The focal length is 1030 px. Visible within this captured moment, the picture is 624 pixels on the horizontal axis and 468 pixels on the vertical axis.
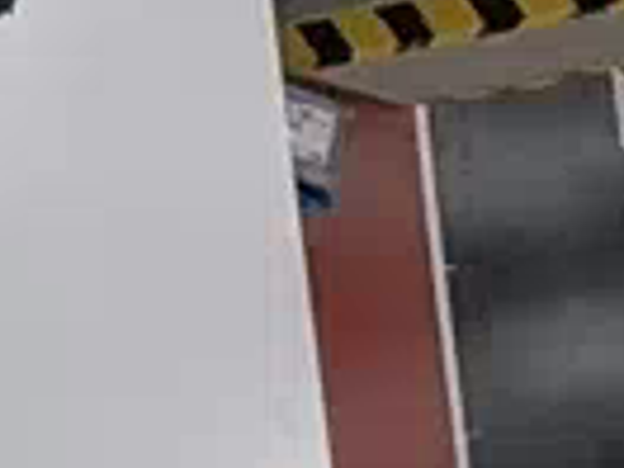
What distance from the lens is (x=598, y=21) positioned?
214.2 cm

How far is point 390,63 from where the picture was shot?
2341 mm

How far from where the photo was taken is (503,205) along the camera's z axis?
4.030 meters

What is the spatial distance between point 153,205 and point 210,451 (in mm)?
100

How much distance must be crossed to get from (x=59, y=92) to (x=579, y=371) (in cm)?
469.2

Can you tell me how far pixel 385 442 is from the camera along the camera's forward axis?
9.238 ft

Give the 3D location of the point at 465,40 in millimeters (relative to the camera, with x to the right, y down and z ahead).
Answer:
(324, -401, 2122)

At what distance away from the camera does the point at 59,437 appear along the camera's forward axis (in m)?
0.341

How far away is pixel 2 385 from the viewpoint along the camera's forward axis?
1.057 feet

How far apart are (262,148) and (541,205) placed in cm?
418.0

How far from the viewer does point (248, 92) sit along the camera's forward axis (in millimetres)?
466

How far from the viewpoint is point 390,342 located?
2.950 metres

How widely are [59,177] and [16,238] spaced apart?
30 mm

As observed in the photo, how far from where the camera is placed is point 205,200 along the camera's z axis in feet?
1.402

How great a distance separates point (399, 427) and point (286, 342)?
2.515m

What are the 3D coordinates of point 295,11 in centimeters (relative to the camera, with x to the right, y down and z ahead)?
(-2.7, -47.5, 223.7)

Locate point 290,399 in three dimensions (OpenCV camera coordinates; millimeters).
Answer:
(-8, 75, 467)
